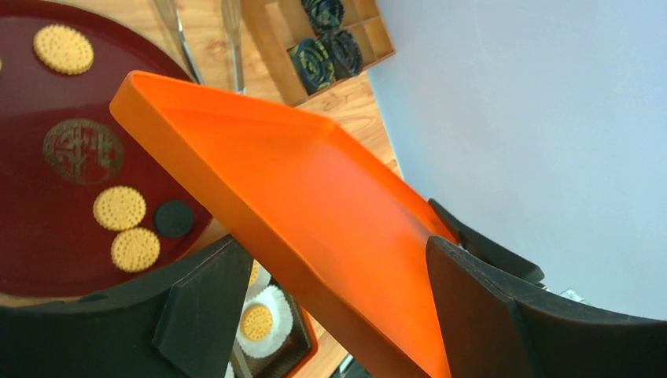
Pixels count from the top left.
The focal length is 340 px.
**Hey, the gripper's getting a bit close to the dark red plate at (x=70, y=153) — which way should it scoot sideways to line up?**
left

**In this view, are the fingertips located to the right of the golden cookie at (x=135, y=246)?**
yes

**left or right: which way should the tan cookie at (x=119, y=206) move to be centred horizontally in the shot?**
right

